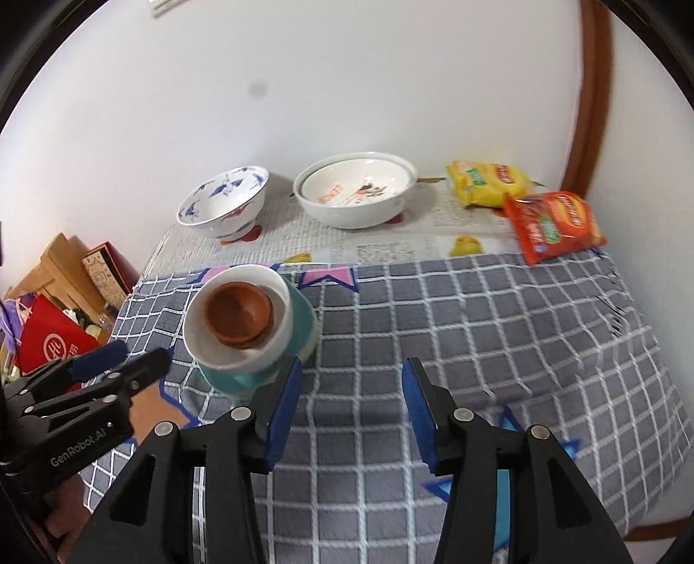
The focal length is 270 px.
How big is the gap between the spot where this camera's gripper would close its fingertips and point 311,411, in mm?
133

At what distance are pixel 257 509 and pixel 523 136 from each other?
0.755 metres

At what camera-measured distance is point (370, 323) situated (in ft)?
1.004

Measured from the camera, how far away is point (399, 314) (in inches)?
12.14

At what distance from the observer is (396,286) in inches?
13.09

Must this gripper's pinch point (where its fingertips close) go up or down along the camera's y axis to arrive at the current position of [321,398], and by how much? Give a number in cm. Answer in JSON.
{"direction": "down", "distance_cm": 6.2}

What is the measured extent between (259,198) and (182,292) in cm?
19.6

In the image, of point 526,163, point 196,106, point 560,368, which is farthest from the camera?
point 526,163

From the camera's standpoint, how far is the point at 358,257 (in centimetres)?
36.9

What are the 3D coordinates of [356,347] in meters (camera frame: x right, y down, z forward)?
(0.004, 0.056, 0.290)

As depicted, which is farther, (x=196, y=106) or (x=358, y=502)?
(x=196, y=106)

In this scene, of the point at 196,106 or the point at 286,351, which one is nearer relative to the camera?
the point at 286,351

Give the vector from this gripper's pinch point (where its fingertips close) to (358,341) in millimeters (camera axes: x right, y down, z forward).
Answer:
(5, 14, 164)

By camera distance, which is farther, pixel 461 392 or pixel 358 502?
pixel 461 392

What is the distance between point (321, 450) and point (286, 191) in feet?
1.585

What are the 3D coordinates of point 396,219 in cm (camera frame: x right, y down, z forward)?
(7.1, -12.5, 42.2)

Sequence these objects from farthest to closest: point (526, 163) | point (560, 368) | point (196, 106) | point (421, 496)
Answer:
point (526, 163), point (196, 106), point (560, 368), point (421, 496)

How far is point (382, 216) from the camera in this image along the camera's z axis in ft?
1.207

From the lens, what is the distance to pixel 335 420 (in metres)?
0.232

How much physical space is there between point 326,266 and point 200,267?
0.751 feet

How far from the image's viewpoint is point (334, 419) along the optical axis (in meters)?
0.232

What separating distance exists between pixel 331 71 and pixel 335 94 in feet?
0.152

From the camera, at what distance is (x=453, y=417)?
2.87 inches

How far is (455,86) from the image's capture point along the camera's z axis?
355 mm

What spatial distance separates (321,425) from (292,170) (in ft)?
1.517

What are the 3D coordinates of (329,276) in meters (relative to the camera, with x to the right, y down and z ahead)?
(-0.031, -0.026, 0.354)

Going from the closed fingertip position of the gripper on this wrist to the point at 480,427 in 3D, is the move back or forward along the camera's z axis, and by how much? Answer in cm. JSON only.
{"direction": "back", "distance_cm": 6.2}
